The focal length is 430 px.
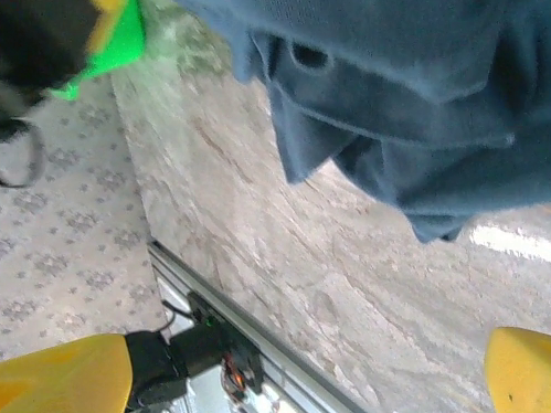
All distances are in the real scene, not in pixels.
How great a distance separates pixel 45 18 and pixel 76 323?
2.232 feet

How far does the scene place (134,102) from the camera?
0.627 metres

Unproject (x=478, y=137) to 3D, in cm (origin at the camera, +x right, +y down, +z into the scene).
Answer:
(6.8, -2.3, 13.8)

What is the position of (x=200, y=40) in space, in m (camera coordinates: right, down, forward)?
(-0.068, -0.151, 0.389)

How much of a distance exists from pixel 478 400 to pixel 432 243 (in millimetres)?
93

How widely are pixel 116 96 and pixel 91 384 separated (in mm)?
688

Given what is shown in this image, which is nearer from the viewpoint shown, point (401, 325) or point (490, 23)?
point (490, 23)

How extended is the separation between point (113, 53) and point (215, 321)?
35.4 centimetres

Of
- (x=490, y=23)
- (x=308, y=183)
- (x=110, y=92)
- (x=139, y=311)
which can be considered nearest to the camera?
(x=490, y=23)

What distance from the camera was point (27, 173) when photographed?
708 mm

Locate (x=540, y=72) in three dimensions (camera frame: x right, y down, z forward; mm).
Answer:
(93, -47, 143)

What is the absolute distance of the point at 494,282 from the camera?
204 millimetres

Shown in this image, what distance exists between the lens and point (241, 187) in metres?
0.413

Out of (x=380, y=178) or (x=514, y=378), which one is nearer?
(x=514, y=378)

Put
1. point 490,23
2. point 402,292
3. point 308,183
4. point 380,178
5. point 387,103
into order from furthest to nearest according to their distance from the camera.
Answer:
1. point 308,183
2. point 402,292
3. point 380,178
4. point 387,103
5. point 490,23

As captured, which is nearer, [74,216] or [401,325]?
[401,325]

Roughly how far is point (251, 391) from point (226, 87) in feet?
1.283

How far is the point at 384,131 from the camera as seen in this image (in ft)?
0.489

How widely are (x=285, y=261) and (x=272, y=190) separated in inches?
2.58

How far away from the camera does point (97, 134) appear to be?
2.465 feet

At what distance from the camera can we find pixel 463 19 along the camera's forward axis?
0.098 metres

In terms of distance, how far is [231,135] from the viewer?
395 millimetres

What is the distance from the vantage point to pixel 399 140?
0.485 ft
